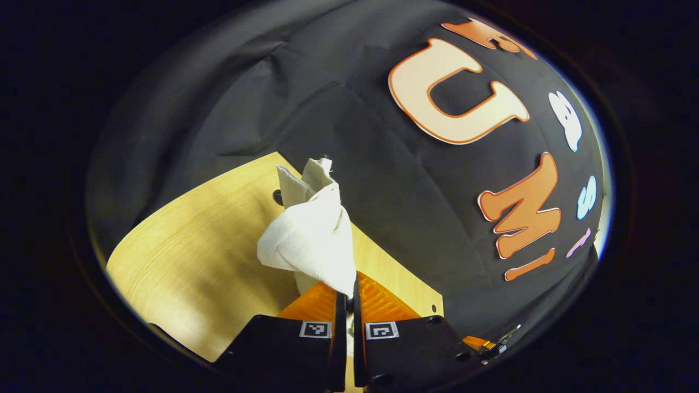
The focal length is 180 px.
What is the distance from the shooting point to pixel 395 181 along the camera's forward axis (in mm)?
494

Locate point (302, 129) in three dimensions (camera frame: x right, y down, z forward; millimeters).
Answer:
(-145, -256, 496)

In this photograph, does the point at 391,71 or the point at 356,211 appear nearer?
the point at 391,71

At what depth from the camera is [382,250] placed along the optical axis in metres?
0.671

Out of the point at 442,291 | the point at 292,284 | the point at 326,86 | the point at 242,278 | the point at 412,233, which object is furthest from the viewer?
the point at 442,291

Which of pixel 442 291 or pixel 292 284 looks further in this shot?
pixel 442 291

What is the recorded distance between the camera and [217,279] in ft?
0.682

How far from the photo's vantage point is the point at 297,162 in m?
0.583

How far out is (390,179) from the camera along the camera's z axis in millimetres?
497

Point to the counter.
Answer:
(180, 246)

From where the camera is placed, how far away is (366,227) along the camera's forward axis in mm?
639

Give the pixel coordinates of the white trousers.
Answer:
(311, 234)

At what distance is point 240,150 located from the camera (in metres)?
0.438

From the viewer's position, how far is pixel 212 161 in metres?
0.397

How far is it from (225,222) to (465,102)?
0.633m

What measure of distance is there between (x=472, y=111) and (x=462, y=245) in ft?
1.620

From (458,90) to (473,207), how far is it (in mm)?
385

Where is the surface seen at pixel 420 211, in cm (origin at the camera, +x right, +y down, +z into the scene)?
(22.8, 3.9, 51.9)

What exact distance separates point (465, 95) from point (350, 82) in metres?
0.304
